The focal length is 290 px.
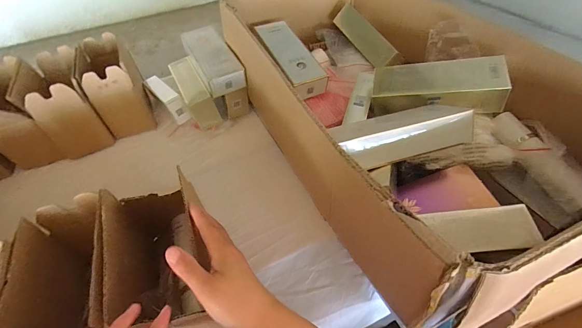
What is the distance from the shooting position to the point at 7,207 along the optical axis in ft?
2.058

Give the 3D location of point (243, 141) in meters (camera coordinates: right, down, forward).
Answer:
(-0.110, -0.051, 0.681)

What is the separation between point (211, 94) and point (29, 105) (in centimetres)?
34.4

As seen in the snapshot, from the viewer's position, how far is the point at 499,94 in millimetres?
449

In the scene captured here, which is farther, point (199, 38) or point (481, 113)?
point (199, 38)

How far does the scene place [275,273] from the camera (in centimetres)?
46.5

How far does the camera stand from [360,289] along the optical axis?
444 mm

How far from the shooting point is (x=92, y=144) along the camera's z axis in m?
0.685

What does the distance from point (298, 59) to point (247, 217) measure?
34.5cm

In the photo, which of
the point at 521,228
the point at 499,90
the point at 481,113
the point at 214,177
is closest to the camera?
the point at 521,228

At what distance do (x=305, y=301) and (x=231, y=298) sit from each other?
7.82 inches

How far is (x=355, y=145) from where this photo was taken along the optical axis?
1.260ft

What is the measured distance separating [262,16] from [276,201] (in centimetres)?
48.6

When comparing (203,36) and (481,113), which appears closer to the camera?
(481,113)

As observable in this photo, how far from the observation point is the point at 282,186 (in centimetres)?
58.0

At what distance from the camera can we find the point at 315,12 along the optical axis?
31.58 inches

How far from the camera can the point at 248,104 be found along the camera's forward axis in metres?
0.706

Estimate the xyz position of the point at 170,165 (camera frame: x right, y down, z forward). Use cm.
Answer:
(-26.3, 0.3, 64.2)

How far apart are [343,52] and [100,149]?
627 millimetres

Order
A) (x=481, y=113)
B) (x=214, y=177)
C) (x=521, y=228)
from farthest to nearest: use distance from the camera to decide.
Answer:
(x=214, y=177) > (x=481, y=113) > (x=521, y=228)

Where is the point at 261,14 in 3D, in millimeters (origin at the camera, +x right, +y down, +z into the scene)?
(-74, -377, 743)

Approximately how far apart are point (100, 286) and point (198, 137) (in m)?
0.434

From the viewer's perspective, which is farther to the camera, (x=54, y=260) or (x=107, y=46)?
(x=107, y=46)
